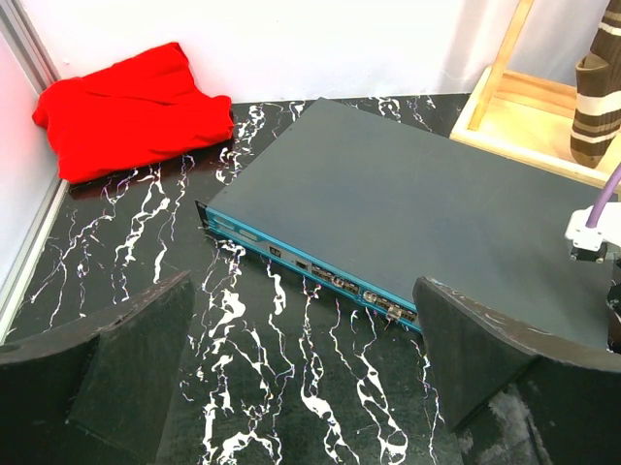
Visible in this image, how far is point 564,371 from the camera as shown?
0.064 meters

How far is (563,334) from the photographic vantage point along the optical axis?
35.8cm

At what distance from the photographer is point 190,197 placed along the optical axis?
0.526 m

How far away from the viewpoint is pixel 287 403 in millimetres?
357

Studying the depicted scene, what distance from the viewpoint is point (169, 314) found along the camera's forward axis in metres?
0.119

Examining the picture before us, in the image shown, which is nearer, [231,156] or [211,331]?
[211,331]

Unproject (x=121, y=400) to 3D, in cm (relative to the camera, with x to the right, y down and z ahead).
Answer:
(-4.6, 4.0, 9.0)

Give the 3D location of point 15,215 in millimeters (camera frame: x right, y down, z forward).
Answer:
(-403, -28, 507)

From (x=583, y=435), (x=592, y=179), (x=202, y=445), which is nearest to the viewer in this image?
(x=583, y=435)

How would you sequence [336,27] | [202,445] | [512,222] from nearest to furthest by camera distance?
[202,445]
[512,222]
[336,27]

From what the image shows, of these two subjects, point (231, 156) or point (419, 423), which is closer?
point (419, 423)

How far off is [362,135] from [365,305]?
0.852ft

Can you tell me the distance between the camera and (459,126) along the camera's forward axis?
1.814ft

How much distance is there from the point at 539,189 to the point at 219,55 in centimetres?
51.5

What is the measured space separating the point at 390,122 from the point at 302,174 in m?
0.178

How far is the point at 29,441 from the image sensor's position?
2.51 inches

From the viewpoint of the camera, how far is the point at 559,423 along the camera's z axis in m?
0.066

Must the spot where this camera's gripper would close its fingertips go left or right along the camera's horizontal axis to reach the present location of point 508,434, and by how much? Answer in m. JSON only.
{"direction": "right", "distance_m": 0.045}

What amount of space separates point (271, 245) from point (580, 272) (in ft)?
1.114

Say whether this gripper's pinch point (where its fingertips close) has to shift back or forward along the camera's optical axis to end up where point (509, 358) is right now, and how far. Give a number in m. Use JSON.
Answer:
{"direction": "back", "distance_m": 0.068}

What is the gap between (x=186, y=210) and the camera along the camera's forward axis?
51.0cm

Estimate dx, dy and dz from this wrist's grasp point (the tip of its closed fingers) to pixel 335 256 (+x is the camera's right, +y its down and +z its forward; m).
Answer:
(0.027, 0.003, 0.263)

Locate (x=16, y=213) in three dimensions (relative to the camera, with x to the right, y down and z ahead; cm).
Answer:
(-40.3, -3.1, 51.0)

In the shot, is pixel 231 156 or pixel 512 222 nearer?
pixel 512 222

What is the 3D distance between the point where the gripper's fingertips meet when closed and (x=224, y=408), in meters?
0.261

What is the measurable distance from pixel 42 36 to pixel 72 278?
381mm

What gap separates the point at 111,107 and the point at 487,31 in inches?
24.38
